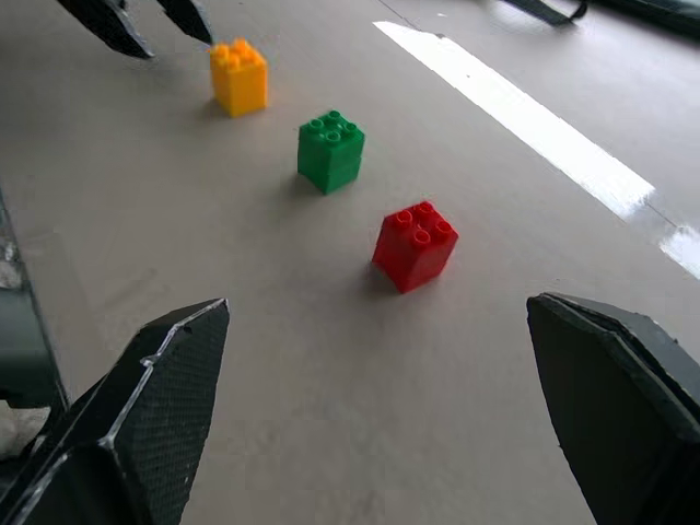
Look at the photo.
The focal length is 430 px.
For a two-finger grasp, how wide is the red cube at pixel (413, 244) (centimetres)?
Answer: 4.7 centimetres
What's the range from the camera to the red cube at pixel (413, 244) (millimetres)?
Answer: 222 millimetres
